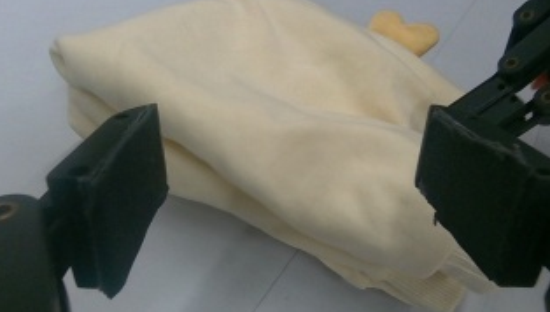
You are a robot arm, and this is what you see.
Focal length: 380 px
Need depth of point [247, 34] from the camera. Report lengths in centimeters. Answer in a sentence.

In this image, the depth of point [247, 34] is roughly 19.8 cm.

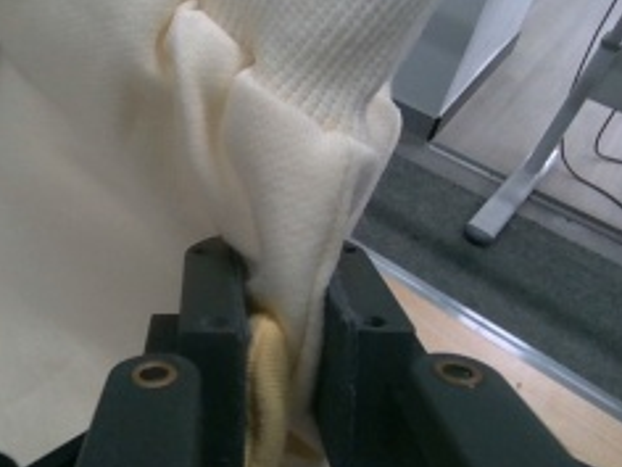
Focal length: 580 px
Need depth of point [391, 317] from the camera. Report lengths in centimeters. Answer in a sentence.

In this image, the depth of point [391, 317] is roughly 7.9 cm.

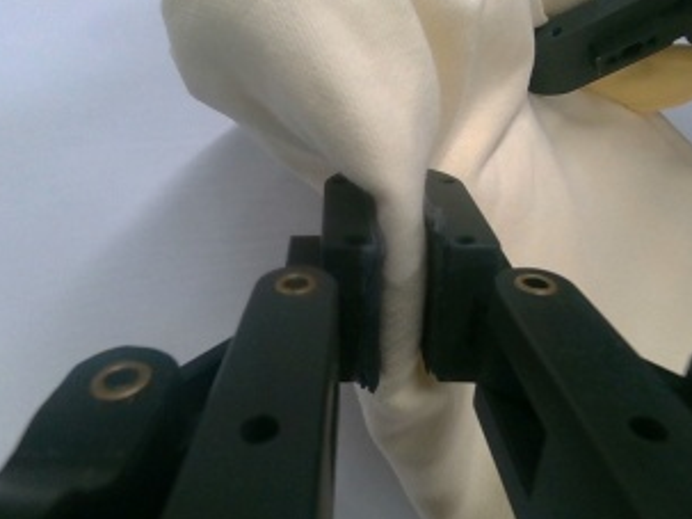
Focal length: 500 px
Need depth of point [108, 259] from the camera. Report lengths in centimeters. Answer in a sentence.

In this image, the depth of point [108, 259] is roughly 15.1 cm.

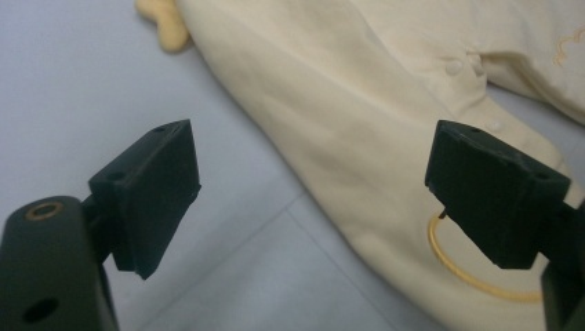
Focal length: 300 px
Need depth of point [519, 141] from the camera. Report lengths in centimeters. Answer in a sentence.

In this image, the depth of point [519, 141] is roughly 16.2 cm.

